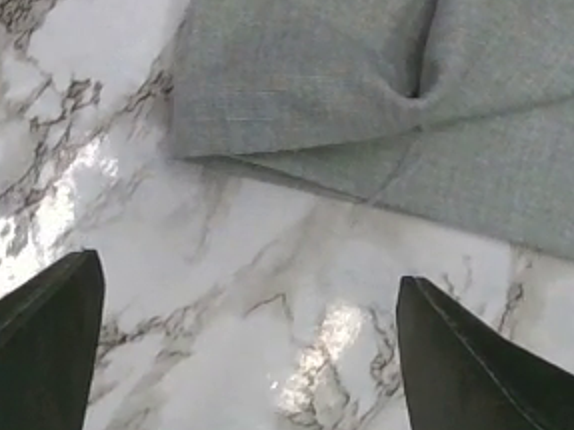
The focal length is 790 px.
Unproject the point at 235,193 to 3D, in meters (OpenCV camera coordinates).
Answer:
(-0.019, -0.008, 0.292)

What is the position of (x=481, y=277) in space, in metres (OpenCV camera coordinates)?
(0.076, 0.024, 0.311)

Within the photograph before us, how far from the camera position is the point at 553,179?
1.016 ft

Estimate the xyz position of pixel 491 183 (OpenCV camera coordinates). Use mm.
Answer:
(79, -13, 306)

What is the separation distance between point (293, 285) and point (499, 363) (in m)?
0.201

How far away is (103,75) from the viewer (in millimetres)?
281

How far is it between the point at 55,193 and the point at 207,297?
0.221 ft

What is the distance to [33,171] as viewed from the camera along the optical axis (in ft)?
0.916

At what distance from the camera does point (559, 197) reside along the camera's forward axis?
311 millimetres

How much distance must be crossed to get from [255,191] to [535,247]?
114 mm

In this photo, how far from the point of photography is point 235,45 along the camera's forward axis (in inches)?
11.28

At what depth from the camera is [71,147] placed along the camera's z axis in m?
0.281

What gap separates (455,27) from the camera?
298mm

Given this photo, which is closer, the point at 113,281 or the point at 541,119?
the point at 113,281

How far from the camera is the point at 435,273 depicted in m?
0.307

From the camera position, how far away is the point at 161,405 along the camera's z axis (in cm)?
29.4

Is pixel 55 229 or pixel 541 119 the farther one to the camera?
pixel 541 119

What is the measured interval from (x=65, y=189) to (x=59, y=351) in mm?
158

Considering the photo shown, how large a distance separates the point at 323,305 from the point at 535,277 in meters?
0.087

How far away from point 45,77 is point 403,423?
0.620 ft
